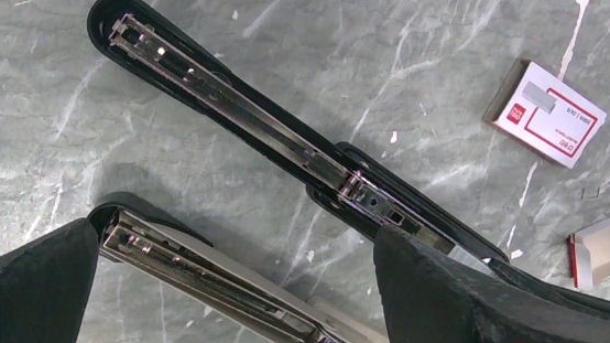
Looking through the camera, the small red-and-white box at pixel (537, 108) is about 268 mm away.
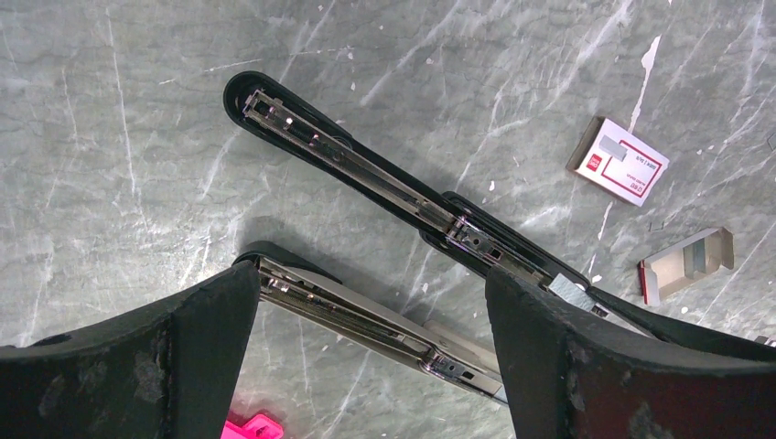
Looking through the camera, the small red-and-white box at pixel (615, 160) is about 266 mm away.
